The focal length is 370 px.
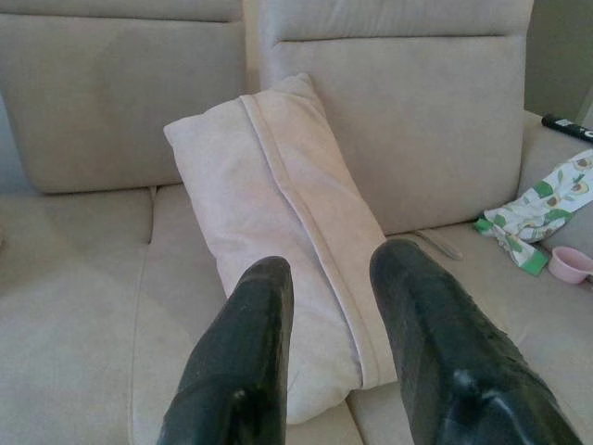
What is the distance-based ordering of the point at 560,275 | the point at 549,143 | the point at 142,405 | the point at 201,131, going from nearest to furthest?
the point at 142,405, the point at 201,131, the point at 560,275, the point at 549,143

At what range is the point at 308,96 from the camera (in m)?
0.633

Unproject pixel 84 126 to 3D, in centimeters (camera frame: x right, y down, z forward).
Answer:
(-50.7, -23.5, 87.9)

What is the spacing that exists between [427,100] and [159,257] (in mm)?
625

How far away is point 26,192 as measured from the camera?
0.937 meters

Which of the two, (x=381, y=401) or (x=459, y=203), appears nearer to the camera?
(x=381, y=401)

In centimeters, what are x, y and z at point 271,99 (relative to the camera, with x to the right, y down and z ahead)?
(-4.3, -20.3, 60.1)

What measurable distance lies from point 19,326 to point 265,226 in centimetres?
42.7

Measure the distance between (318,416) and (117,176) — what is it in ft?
2.516

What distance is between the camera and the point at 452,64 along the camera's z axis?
0.755 metres

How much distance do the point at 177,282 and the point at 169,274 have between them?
30mm

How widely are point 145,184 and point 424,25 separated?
0.749 meters

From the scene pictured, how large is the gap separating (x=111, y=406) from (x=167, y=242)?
1.185ft

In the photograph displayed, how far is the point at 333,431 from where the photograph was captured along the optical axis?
0.473m

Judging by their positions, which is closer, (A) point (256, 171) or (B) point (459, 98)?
(A) point (256, 171)

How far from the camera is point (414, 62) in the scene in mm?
724

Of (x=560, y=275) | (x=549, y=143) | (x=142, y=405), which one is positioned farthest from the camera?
(x=549, y=143)

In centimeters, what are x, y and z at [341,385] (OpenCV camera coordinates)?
(5.2, 19.1, 44.4)

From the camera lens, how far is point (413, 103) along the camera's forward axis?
0.743 metres

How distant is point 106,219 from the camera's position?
85.8cm

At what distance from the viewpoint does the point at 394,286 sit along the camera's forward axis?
0.281 ft

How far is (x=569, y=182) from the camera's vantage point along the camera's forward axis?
79.1 centimetres

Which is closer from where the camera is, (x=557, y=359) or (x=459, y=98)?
(x=557, y=359)
